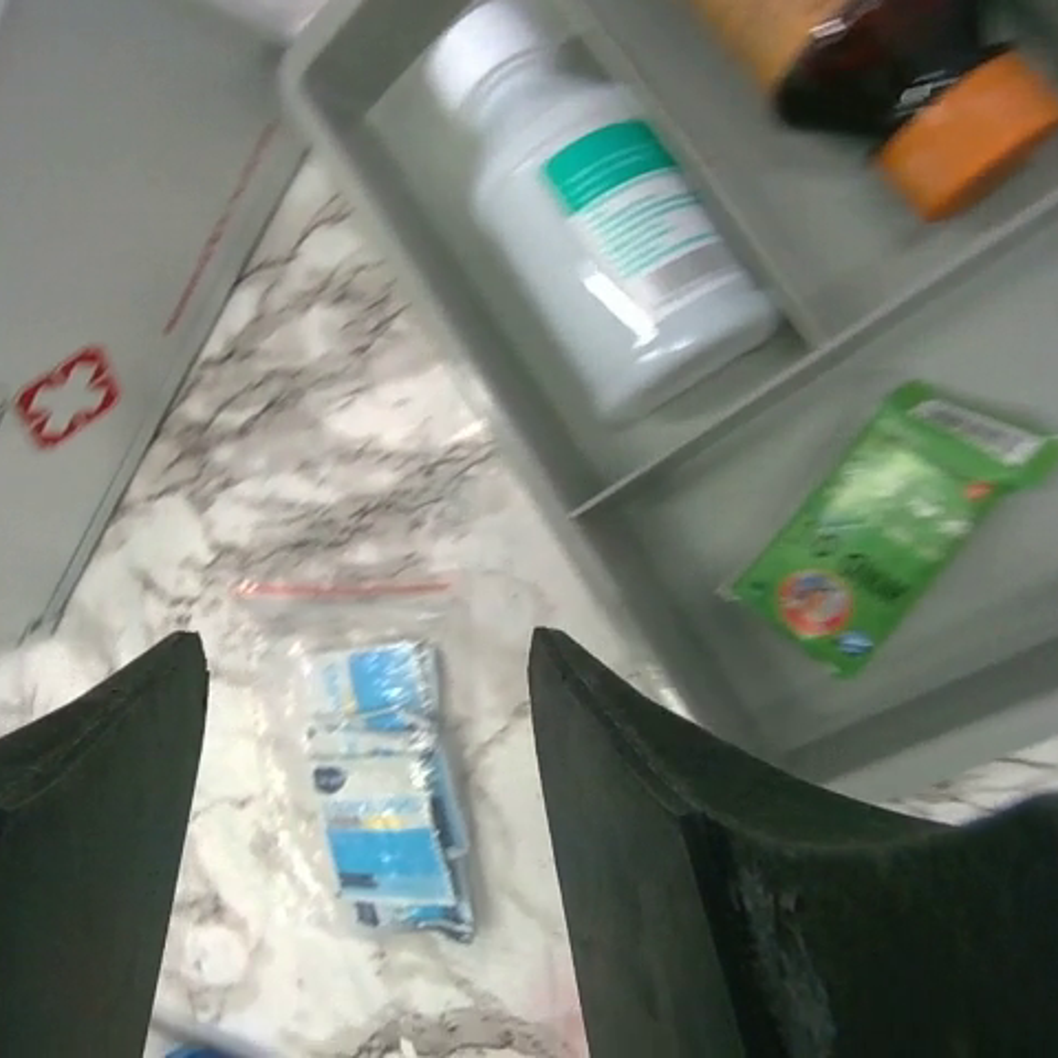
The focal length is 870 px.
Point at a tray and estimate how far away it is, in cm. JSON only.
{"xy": [979, 303], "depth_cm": 19.0}
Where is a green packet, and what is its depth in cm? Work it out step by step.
Location: (858, 556)
Endpoints: (797, 641), (987, 412)
Size in the image = √((987 - 797)² + (641 - 412)²) = 298 px
Actual size ≈ 6.2 cm
Depth = focal length · actual size / size in the image = 870 · 6.2 / 298 = 18.1 cm
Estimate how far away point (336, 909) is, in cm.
30.7
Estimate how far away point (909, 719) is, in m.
0.197
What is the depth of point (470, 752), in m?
0.271
